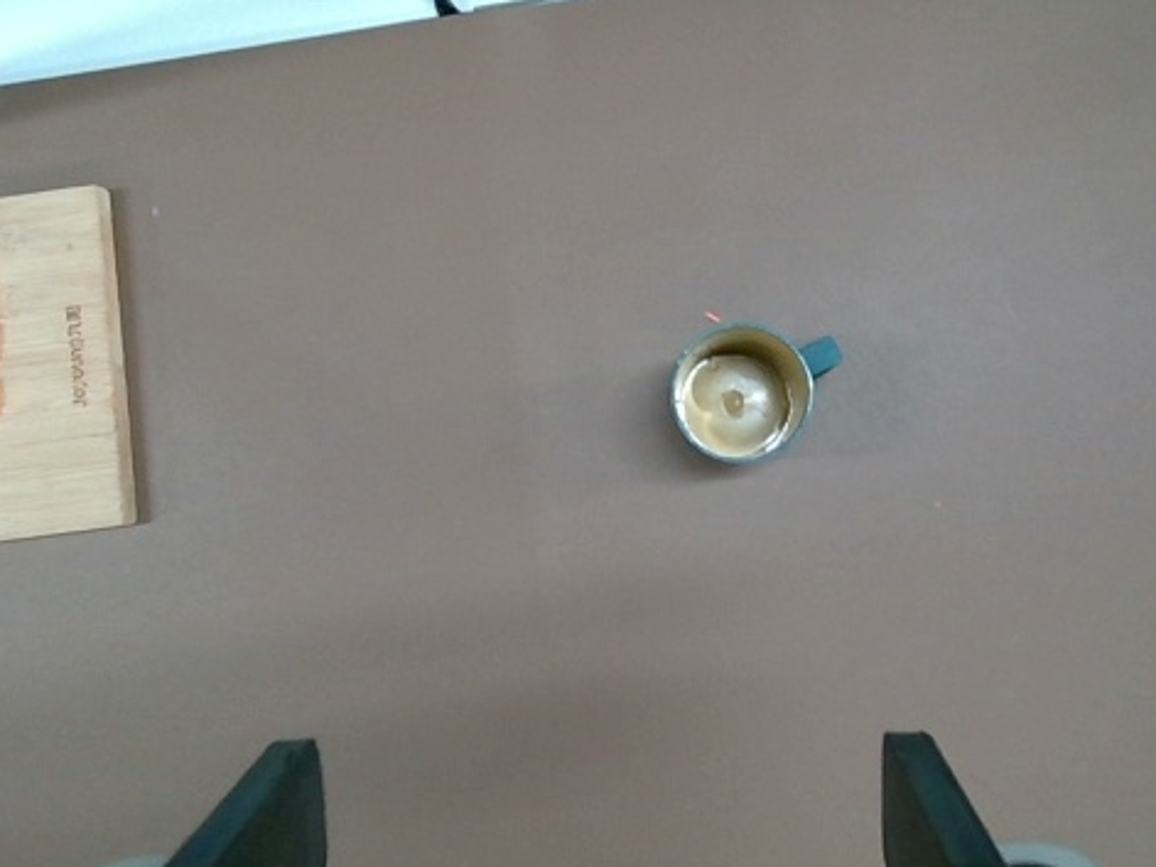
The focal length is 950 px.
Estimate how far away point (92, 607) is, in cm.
65.4
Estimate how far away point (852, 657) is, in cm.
63.1
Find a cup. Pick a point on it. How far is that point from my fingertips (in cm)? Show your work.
Where the fingertips would meet: pixel (603, 752), depth ≈ 16.4 cm
Cup: pixel (739, 379), depth ≈ 62.5 cm
Ahead = object depth - fingertip depth = 62.5 - 16.4 = 46.1 cm
Right of the fingertips ≈ 5.9 cm
Down from the fingertips ≈ -7.8 cm
Straight-line distance = sqrt(ahead^2 + right^2 + down^2) = sqrt(46.1^2 + 5.9^2 + (-7.8)^2) = 47.1 cm
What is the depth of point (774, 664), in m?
0.633
